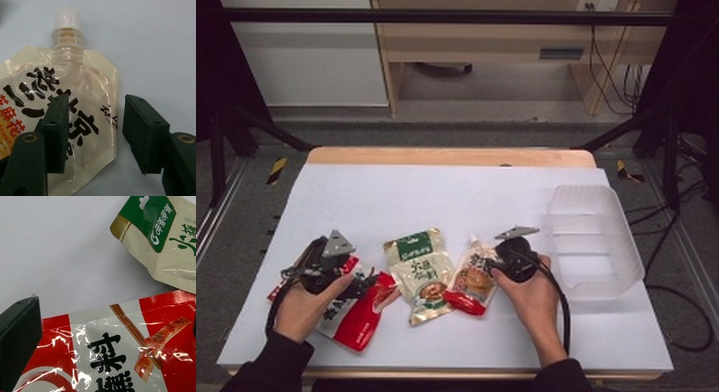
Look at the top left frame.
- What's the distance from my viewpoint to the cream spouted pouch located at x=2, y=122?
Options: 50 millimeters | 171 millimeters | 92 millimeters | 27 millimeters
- 92 millimeters
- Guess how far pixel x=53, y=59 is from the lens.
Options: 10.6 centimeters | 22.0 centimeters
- 10.6 centimeters
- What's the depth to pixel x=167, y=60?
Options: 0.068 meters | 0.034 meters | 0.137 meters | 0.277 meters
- 0.137 meters
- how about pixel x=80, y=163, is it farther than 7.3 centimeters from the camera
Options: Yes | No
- Yes
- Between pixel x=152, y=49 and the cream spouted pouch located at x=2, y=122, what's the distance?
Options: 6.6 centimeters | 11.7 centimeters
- 11.7 centimeters
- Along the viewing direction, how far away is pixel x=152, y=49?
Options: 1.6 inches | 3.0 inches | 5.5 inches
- 5.5 inches
